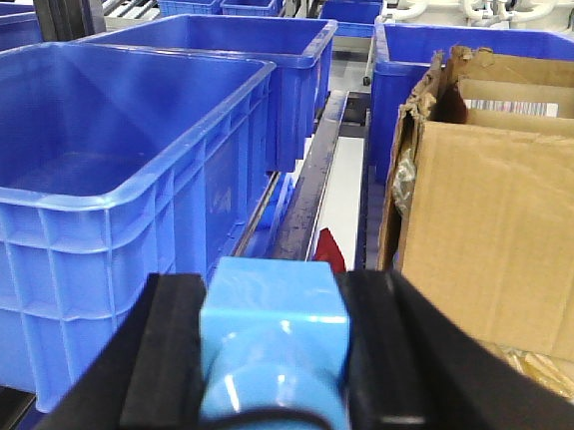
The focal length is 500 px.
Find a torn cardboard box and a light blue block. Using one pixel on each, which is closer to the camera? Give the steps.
Torn cardboard box: pixel (497, 212), depth ~ 30.2 cm
Light blue block: pixel (274, 336), depth ~ 9.5 cm
Comparison: 9.5 < 30.2
Closer: light blue block
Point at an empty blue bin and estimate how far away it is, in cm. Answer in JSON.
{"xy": [82, 181], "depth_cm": 65.8}
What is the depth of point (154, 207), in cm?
28.7
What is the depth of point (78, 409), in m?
0.073
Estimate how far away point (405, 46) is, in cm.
94.3
